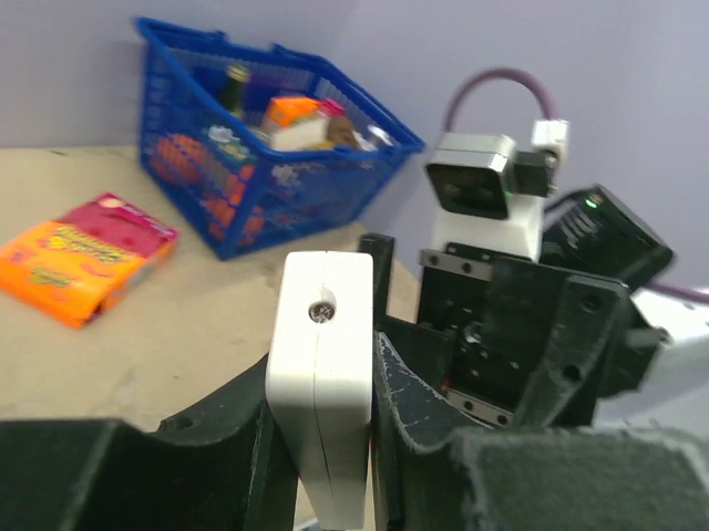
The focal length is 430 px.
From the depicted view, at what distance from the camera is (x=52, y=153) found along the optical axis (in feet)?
1.93

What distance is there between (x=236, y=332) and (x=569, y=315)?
0.43 meters

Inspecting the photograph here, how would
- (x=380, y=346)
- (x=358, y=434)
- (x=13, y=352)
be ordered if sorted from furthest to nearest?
(x=13, y=352)
(x=380, y=346)
(x=358, y=434)

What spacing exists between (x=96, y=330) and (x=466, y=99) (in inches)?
26.14

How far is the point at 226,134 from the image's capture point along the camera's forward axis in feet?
1.67

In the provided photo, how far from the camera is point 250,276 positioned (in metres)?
0.62

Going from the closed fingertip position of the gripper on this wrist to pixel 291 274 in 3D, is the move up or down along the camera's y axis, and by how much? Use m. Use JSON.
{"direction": "up", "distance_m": 0.023}

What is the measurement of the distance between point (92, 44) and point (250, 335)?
1.384 feet

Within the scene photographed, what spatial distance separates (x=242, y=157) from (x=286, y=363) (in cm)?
47.2

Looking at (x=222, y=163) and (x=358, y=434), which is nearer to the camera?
(x=358, y=434)

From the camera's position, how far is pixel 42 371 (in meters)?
0.39

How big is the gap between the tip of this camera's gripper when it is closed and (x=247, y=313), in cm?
44.2

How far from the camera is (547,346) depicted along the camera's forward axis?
0.19m

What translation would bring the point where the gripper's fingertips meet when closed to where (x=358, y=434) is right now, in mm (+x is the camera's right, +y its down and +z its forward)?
(7, 11, -57)

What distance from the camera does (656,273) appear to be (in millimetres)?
268

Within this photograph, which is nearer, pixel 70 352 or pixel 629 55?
pixel 70 352

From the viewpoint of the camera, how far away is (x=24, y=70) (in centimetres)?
51.1

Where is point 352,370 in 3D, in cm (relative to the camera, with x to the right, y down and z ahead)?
(-0.2, 1.8, 7.9)

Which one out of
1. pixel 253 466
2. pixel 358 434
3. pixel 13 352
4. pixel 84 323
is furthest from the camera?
pixel 84 323

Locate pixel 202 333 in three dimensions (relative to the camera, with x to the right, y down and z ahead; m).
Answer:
(-0.189, 0.076, 0.509)

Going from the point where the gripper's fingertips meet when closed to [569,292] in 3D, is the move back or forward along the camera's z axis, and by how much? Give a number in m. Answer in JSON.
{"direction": "forward", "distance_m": 0.042}

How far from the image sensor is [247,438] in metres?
0.07

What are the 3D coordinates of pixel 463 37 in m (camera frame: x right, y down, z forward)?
(0.174, -0.397, 0.732)

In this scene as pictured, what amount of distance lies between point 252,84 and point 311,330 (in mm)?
747

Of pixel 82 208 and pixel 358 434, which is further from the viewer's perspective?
pixel 82 208

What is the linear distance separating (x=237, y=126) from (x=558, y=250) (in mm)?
357

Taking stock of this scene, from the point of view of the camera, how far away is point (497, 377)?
242 millimetres
